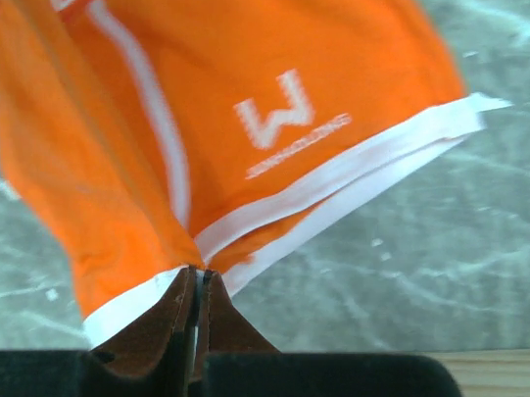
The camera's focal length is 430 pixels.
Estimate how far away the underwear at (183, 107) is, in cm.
24.4
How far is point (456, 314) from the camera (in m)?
0.260
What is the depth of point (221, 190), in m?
0.249
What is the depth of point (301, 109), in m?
0.227
